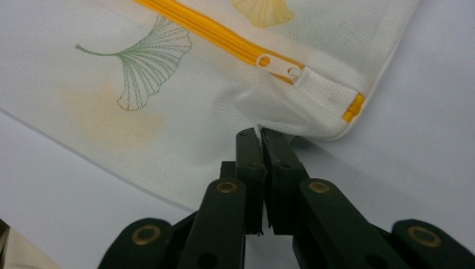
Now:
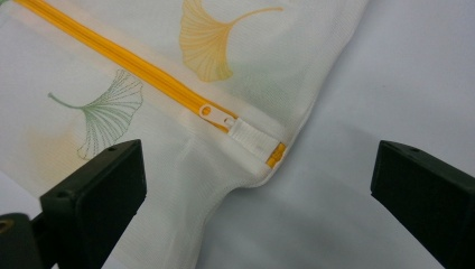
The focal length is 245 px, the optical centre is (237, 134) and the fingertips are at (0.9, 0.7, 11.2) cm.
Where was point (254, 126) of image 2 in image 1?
[324, 76]
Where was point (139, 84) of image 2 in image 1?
[184, 30]
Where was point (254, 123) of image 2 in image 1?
[325, 72]
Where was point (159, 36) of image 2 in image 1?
out of view
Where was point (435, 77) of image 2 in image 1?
out of view
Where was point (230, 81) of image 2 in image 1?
[291, 24]
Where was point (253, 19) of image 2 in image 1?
out of view
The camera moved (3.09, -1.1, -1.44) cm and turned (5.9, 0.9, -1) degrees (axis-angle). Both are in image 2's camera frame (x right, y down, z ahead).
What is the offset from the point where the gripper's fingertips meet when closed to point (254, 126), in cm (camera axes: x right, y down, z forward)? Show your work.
Same point in image 1: (324, 76)
Lens distortion: small
Corrected for the turn = (324, 76) rotated by (-5.9, -0.9, 1) degrees = (319, 104)
Disparity in x = 319 - 254 = 65 px
Pixels from centre = 319 - 237 = 82 px
Depth = (focal length * move right - pixels from centre * move ahead) / disparity = (245 * 3.09 - 82 * (-1.44)) / 65 = (757.05 - (-118.08)) / 65 = 875.13 / 65 = 13.5 cm
Right of the camera = (x - centre x) * depth / focal length = (254 - 237) * 13.5 / 245 = 0.9 cm
Down from the camera = (y - centre y) * depth / focal length = (126 - 134) * 13.5 / 245 = -0.4 cm
Offset = (right, down, depth) - fingertips = (0.9, -0.4, 13.5) - (0.9, 0.7, 11.2) = (0.0, -1.1, 2.3) cm
Is that point where the fingertips would close? no
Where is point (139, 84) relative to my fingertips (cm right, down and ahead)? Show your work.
Same point in image 1: (184, 30)
Lens distortion: small
Corrected for the turn = (184, 30) rotated by (-5.9, -0.9, 1) degrees = (184, 57)
Disparity in x = 184 - 139 = 45 px
Pixels from centre = 184 - 237 = -53 px
Depth = (focal length * move right - pixels from centre * move ahead) / disparity = (245 * 3.09 - (-53) * (-1.44)) / 45 = (757.05 - 76.32) / 45 = 680.73 / 45 = 15.1 cm
Right of the camera = (x - centre x) * depth / focal length = (139 - 237) * 15.1 / 245 = -6.0 cm
Down from the camera = (y - centre y) * depth / focal length = (84 - 134) * 15.1 / 245 = -3.1 cm
Offset = (right, down, depth) - fingertips = (-6.0, -3.1, 15.1) - (0.9, 0.7, 11.2) = (-6.9, -3.8, 3.9) cm
Is that point where the fingertips would close? no
